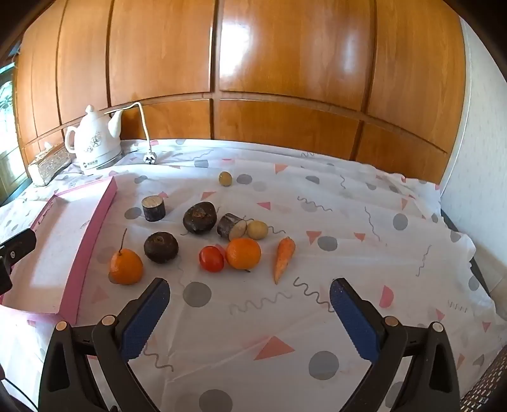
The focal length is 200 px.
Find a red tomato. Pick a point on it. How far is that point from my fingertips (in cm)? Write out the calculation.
Where the fingertips would meet: at (250, 274), depth ≈ 12.9 cm
Red tomato: at (210, 256), depth ≈ 20.5 cm
Ahead = object depth - fingertip depth = 20.5 - 12.9 = 7.6 cm
Right of the fingertips ≈ -4.3 cm
Down from the fingertips ≈ 0.3 cm
Total distance = √(ahead² + right² + down²) = √(7.6² + (-4.3)² + 0.3²) = 8.7 cm
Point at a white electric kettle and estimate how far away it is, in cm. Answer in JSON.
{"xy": [95, 145], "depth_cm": 37.4}
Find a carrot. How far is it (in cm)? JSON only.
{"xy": [285, 246], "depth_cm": 23.3}
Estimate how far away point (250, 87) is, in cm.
39.4
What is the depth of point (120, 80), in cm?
38.5
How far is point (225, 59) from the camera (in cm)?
35.0
